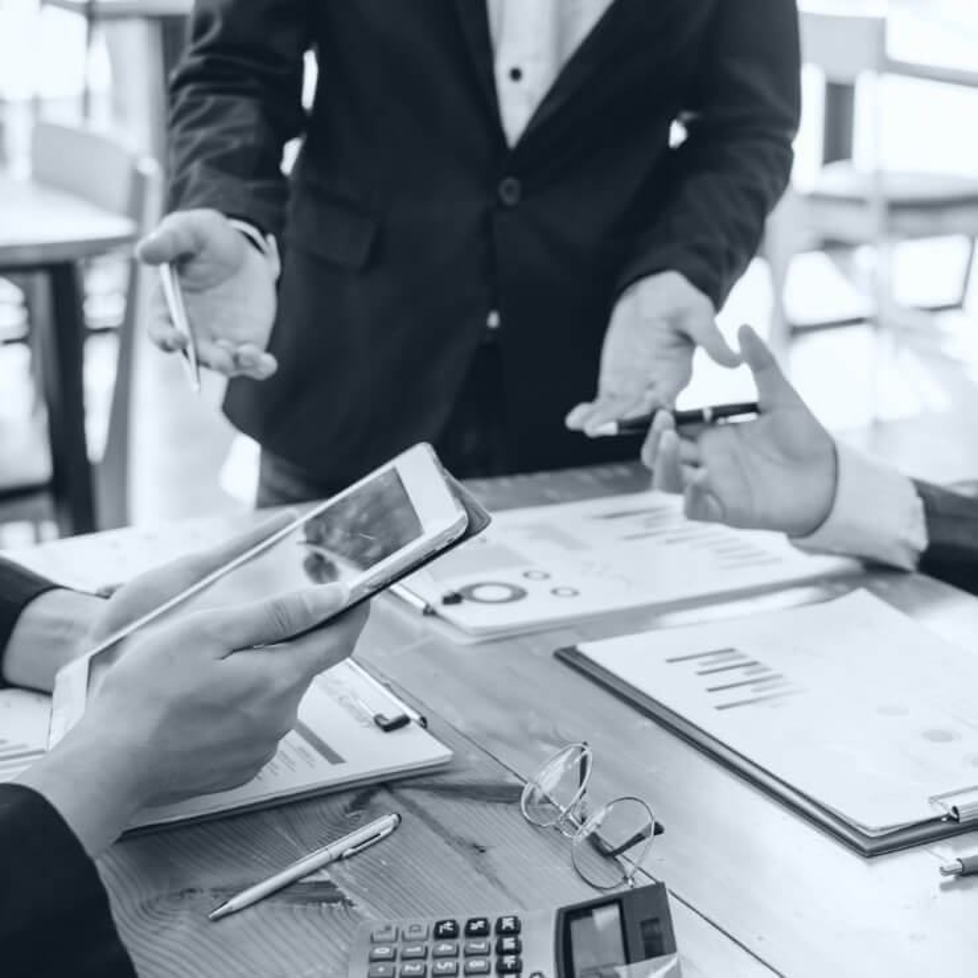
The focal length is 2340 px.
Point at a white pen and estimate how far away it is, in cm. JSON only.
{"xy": [311, 865], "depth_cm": 112.0}
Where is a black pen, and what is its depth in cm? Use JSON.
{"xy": [679, 418], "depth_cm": 152.1}
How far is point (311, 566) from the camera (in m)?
1.238
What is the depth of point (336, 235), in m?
1.687
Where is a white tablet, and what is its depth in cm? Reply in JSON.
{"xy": [309, 555], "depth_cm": 124.7}
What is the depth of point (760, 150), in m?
1.732
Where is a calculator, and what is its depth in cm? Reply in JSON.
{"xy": [527, 941], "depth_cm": 105.2}
